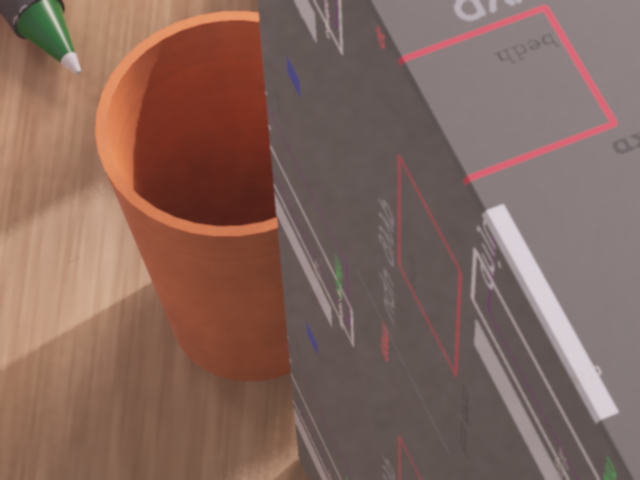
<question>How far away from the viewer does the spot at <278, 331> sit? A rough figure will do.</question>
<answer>0.64 m</answer>
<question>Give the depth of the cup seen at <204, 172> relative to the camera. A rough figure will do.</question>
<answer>0.67 m</answer>
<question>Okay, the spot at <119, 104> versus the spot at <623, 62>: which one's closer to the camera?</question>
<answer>The spot at <623, 62></answer>
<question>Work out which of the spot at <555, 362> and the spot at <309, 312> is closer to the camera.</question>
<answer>The spot at <555, 362></answer>
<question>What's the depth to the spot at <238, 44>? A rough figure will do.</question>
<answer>0.63 m</answer>
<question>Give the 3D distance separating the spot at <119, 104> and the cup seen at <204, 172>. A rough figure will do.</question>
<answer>0.06 m</answer>
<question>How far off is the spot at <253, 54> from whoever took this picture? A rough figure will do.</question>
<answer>0.63 m</answer>
